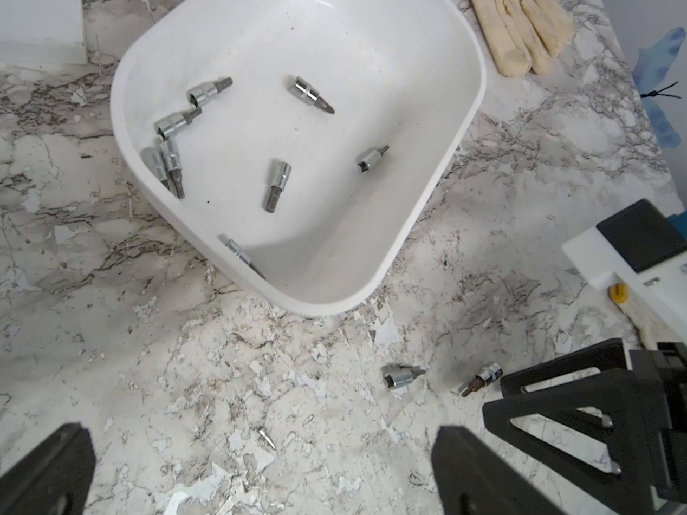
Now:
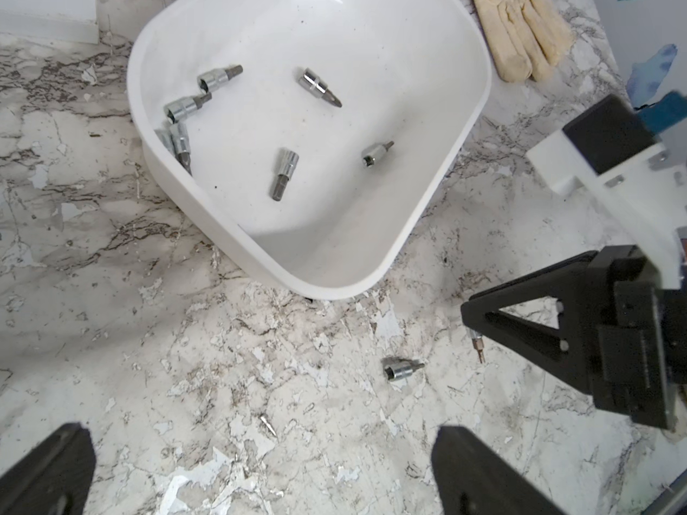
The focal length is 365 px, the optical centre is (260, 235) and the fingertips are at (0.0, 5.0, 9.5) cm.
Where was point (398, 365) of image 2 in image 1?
[398, 373]
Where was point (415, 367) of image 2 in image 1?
[416, 374]
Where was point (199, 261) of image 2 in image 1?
[194, 276]
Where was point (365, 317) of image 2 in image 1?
[364, 325]
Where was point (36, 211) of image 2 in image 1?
[29, 235]
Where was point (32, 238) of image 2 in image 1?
[27, 262]
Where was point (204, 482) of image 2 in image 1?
[204, 497]
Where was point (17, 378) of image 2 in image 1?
[15, 402]
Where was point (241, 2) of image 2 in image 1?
[229, 13]
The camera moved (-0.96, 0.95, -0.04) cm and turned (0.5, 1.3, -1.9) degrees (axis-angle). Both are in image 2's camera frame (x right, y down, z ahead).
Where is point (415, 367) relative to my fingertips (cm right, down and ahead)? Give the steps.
Match in image 1: (416, 374)
Lens distortion: small
With the camera's turn undone = (416, 374) rotated by (-0.5, -1.3, 1.9) degrees = (402, 381)
Shift in y = 381 - 367 = 14 px
Pixels from centre = 381 - 235 = 146 px
Depth = (focal length * move down - pixels from centre * move ahead) / shift = (365 * 0.95 - 146 * (-0.04)) / 14 = (346.75 - (-5.84)) / 14 = 352.59 / 14 = 25.2 cm
Right of the camera: about 10.7 cm
Down from the camera: about 8.5 cm
From the fingertips = (right, down, depth) - fingertips = (10.7, 8.5, 25.2) - (0.0, 5.0, 9.5) = (10.7, 3.5, 15.7) cm
If I closed now, would that point be between the fingertips? no
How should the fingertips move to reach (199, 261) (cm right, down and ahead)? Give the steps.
Match in image 1: (194, 276)
Lens distortion: small, but non-square pixels can throw off triangulation
Depth by eye: about 22.3 cm
Right of the camera = (x - centre x) * depth / focal length = (199 - 260) * 22.3 / 365 = -3.7 cm
Down from the camera = (y - centre y) * depth / focal length = (261 - 235) * 22.3 / 365 = 1.6 cm
From the fingertips = (right, down, depth) - fingertips = (-3.7, 1.6, 22.3) - (0.0, 5.0, 9.5) = (-3.7, -3.4, 12.8) cm
If I closed now, would that point be between the fingertips? no
